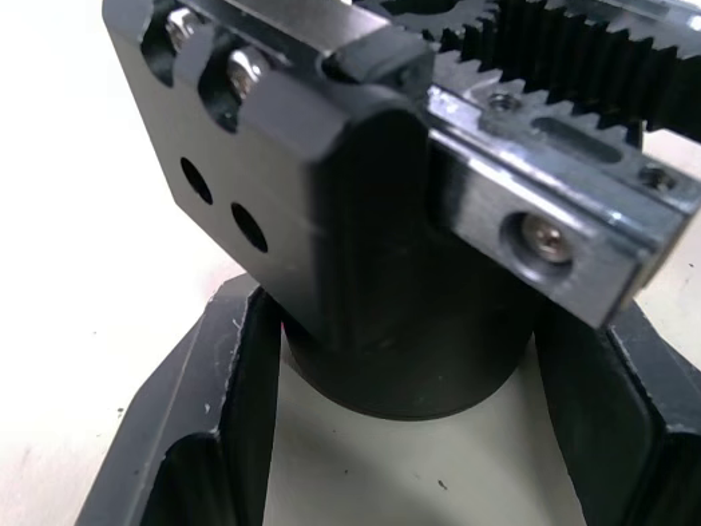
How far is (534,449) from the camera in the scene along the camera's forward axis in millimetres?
90

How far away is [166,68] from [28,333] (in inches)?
2.97

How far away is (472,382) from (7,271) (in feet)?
0.344

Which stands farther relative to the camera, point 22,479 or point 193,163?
point 22,479

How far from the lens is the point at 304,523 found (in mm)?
85

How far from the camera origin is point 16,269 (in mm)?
119

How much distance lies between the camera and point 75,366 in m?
0.104

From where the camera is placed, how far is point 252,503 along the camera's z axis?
0.068 metres

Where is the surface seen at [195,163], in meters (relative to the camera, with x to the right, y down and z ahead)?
(-0.018, -0.011, 0.061)

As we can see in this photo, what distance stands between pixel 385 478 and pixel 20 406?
0.069 meters

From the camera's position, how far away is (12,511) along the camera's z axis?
87 millimetres

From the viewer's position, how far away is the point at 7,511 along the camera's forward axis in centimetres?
8.7

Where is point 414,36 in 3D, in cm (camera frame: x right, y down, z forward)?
(0.6, -2.3, 5.2)

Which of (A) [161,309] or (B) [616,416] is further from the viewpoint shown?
(A) [161,309]

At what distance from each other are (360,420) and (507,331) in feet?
0.112

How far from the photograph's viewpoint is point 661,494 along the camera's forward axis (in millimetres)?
61

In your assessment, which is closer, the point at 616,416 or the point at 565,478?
the point at 616,416

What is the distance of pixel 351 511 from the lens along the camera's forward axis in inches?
3.40

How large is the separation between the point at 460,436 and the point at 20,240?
0.358ft

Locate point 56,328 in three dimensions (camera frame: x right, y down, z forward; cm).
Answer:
(-6.0, 1.3, 10.9)
